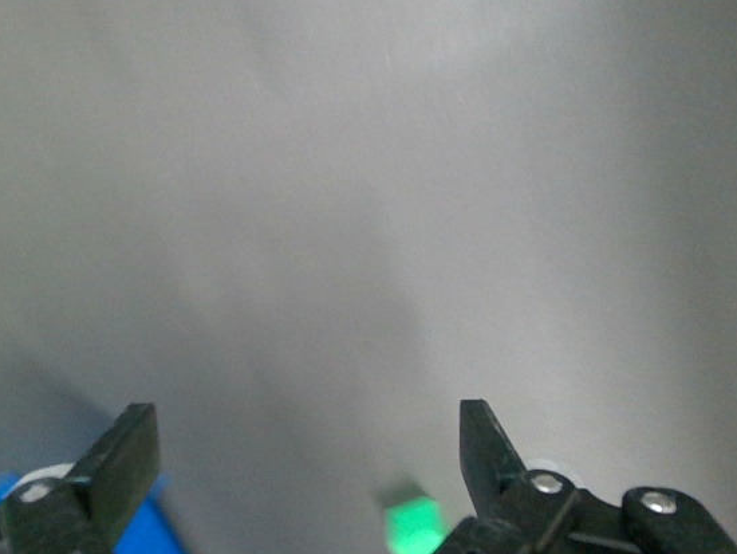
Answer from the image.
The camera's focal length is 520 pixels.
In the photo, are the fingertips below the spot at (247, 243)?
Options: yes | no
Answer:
yes
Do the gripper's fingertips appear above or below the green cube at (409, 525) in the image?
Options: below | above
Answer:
above
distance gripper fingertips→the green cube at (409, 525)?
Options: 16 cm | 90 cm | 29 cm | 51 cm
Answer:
29 cm
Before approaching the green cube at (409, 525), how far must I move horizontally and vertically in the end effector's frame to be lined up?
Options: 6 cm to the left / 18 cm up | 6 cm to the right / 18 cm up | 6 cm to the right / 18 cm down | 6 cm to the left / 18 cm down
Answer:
6 cm to the right / 18 cm down
